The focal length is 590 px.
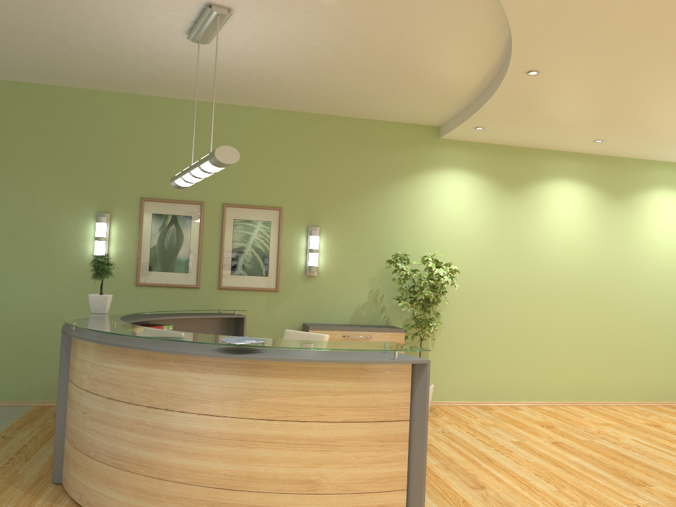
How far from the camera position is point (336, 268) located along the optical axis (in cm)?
706

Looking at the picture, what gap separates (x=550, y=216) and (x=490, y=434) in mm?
3151

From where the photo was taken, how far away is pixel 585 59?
4669 millimetres

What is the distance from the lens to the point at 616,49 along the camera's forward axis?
14.6 ft

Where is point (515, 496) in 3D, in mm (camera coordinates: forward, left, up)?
(4237, -1288, -1761)

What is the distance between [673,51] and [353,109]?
11.0 feet

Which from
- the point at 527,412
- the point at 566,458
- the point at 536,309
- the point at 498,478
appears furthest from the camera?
the point at 536,309

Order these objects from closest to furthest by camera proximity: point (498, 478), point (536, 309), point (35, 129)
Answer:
point (498, 478)
point (35, 129)
point (536, 309)

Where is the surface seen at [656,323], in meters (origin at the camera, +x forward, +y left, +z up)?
(7.99, -4.35, -0.95)

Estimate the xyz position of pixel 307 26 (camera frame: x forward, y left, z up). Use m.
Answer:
(4.63, 0.24, 1.80)

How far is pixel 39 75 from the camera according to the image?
615 centimetres

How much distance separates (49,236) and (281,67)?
3167 mm

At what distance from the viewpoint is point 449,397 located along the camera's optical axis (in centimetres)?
732

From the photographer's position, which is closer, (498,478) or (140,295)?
(498,478)

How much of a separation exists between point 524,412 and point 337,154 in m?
3.88

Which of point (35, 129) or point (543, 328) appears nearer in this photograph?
point (35, 129)

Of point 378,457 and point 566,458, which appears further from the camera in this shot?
point 566,458

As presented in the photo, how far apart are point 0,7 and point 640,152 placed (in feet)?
23.9

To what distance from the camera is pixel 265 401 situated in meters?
3.19

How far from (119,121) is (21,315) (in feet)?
7.80

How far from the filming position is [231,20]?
459cm

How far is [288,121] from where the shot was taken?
7.00m

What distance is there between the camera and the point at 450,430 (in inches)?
240
